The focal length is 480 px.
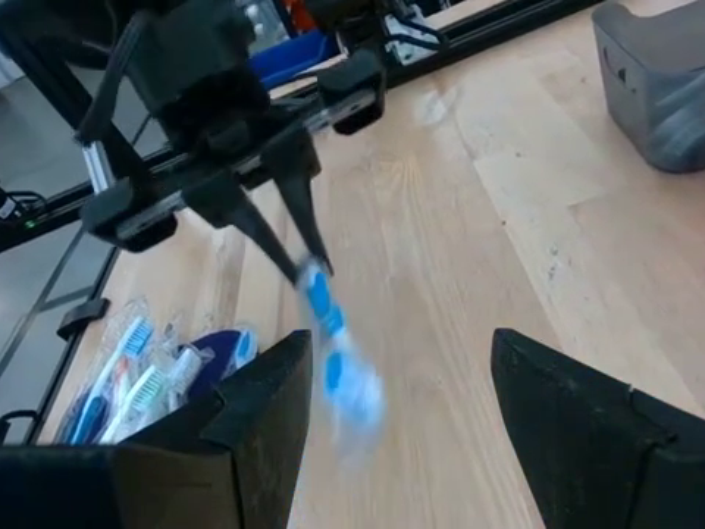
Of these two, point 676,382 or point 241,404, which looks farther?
point 676,382

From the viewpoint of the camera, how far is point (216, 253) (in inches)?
19.29

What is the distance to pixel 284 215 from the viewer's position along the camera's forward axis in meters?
0.495

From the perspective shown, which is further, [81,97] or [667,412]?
[81,97]

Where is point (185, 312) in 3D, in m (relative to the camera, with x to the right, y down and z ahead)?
(-0.155, 0.045, 0.442)

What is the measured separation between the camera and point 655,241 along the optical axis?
30.1 cm

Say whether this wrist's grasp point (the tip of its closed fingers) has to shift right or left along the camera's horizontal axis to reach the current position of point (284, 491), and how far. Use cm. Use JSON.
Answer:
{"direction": "left", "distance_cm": 2.3}

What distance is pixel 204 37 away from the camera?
8.21 inches

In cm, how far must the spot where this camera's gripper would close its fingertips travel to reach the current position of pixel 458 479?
17.5

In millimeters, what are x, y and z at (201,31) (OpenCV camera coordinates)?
(-66, -102, 208)

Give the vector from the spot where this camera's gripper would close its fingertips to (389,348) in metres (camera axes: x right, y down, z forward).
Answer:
(0.014, 0.039, 0.215)

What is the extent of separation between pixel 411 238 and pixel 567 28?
0.339 m

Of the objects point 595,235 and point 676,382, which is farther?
point 595,235

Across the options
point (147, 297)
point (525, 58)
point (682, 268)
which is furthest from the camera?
point (525, 58)

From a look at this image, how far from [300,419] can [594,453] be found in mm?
50

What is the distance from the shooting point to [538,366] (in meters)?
0.084

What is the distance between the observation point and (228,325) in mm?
406

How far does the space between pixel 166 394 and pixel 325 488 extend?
0.440 ft

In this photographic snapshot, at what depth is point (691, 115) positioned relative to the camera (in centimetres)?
30.1

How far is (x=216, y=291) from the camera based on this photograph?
446 mm

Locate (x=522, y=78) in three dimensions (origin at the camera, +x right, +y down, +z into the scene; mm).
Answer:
(177, -194, 495)

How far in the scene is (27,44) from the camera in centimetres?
53.1

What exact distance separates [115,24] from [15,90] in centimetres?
641.7

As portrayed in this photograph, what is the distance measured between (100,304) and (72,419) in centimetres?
17.6

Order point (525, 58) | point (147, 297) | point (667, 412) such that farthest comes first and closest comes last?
point (525, 58) > point (147, 297) > point (667, 412)

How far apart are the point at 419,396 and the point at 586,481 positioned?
22.7 centimetres

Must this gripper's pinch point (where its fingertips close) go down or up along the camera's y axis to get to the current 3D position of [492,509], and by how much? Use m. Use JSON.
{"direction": "down", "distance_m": 0.102}
